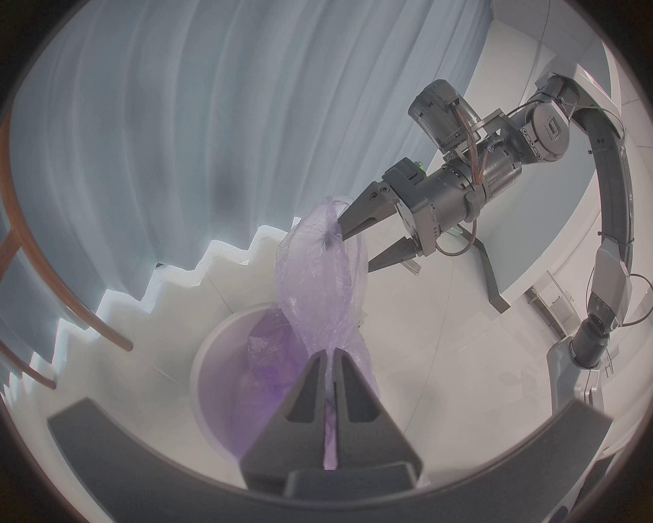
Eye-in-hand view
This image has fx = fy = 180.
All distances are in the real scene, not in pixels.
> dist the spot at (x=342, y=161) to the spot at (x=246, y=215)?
roughly 474 mm
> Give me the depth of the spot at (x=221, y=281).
roughly 513 mm
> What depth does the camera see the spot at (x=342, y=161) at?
roughly 703 mm
